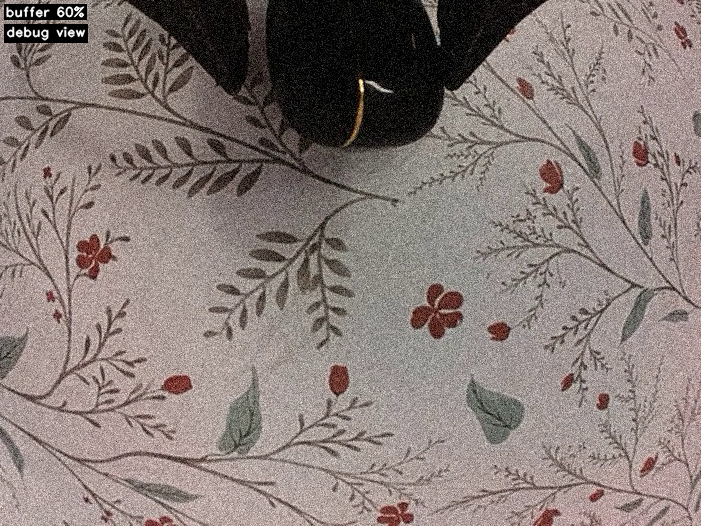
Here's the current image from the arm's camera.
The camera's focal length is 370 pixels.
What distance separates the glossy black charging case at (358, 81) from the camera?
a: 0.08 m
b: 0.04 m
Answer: a: 0.08 m
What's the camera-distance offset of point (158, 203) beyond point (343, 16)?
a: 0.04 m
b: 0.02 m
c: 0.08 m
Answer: b: 0.02 m
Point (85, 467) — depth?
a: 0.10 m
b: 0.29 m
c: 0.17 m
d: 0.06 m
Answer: a: 0.10 m
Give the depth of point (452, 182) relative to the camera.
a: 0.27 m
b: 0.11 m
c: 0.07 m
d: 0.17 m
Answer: b: 0.11 m
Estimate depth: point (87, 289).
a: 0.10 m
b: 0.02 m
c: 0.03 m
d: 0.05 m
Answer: a: 0.10 m
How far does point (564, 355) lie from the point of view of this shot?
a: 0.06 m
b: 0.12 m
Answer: b: 0.12 m
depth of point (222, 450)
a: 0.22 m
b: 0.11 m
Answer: b: 0.11 m
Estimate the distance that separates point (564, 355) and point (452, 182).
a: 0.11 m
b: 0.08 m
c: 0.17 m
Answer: b: 0.08 m
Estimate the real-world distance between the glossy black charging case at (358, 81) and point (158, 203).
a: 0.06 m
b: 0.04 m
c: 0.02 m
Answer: a: 0.06 m
